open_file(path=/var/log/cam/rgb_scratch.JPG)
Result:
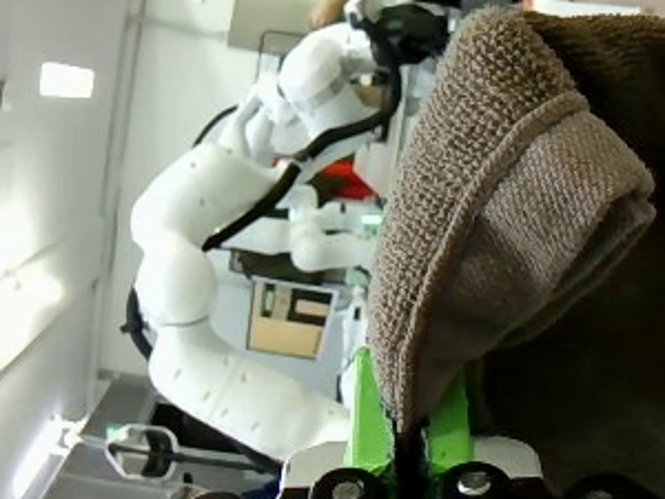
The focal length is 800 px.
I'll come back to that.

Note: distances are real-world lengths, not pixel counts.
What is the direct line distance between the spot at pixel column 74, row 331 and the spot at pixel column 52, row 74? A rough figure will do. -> 1.8 m
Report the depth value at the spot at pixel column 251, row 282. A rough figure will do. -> 3.3 m
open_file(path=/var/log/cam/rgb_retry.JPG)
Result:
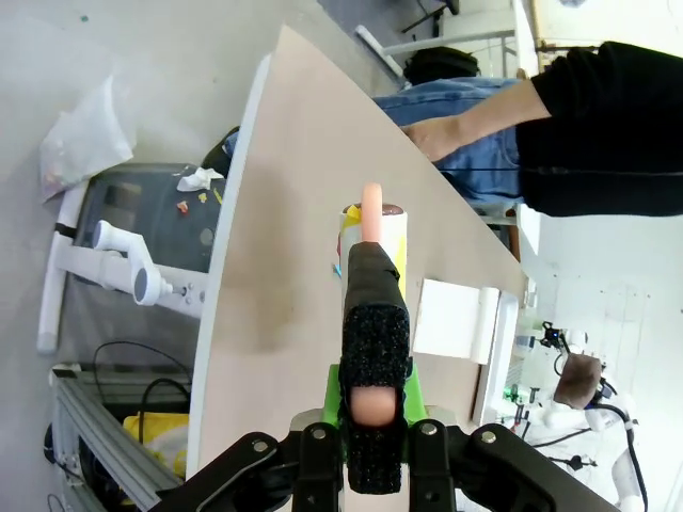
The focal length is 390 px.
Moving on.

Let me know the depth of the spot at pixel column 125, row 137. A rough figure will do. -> 0.7 m
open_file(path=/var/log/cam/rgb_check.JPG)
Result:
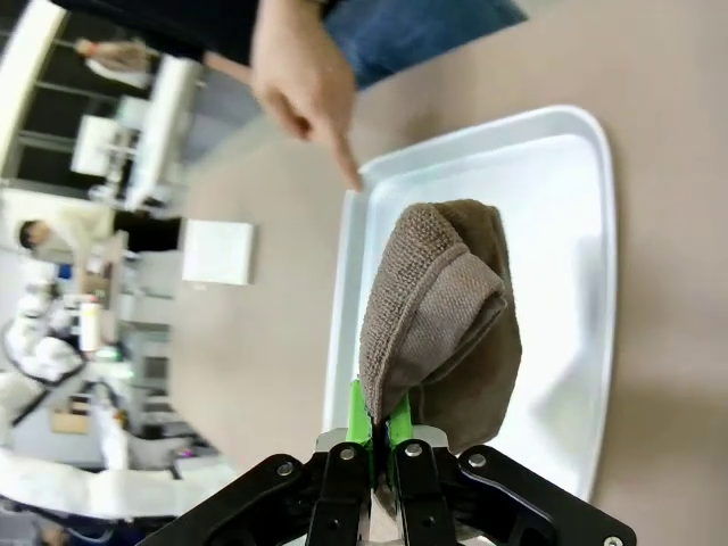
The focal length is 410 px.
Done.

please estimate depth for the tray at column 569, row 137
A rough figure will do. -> 0.3 m
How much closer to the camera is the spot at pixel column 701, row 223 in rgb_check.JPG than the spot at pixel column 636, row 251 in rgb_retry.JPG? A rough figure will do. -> 2.8 m
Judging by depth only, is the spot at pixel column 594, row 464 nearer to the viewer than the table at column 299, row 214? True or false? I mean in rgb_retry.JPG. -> False
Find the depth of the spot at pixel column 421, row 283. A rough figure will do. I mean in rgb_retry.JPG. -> 0.5 m
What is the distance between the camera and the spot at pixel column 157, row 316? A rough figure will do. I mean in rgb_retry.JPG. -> 1.1 m
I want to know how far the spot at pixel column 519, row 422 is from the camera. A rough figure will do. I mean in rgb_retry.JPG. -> 2.0 m
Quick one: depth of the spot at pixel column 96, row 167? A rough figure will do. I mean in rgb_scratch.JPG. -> 5.4 m
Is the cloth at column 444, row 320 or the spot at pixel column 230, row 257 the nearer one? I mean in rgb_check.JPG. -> The cloth at column 444, row 320
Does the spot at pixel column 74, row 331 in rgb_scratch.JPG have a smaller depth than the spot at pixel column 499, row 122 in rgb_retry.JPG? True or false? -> False
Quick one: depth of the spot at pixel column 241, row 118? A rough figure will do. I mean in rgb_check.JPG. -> 2.9 m
